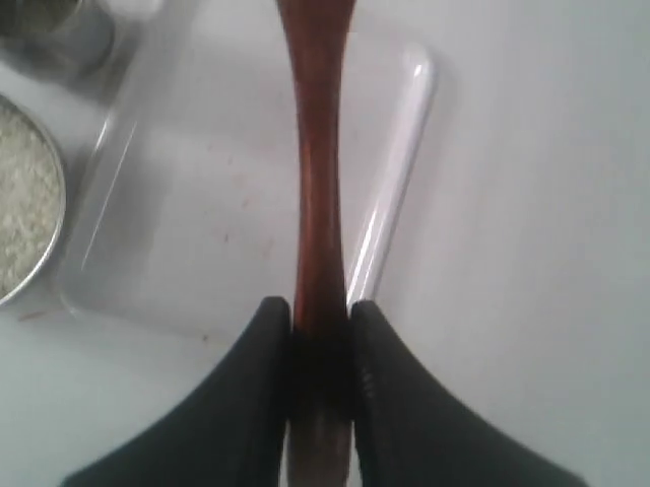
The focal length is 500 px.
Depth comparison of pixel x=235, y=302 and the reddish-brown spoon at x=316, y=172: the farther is pixel x=235, y=302.
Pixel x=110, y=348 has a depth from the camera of 32.3 centimetres.
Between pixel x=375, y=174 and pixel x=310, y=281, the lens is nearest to pixel x=310, y=281.
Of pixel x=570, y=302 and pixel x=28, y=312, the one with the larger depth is pixel x=570, y=302.
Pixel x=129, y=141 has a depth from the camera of 34.2 centimetres.
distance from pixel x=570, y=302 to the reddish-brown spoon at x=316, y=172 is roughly 34.0 centimetres
